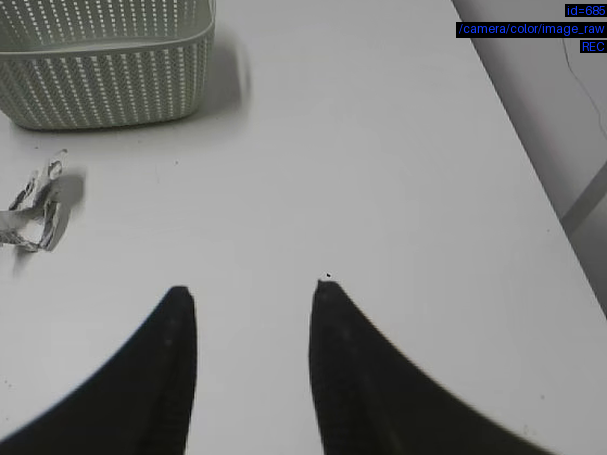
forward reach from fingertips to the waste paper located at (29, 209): 27.2 cm
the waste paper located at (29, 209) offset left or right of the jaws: Left 16.5 cm
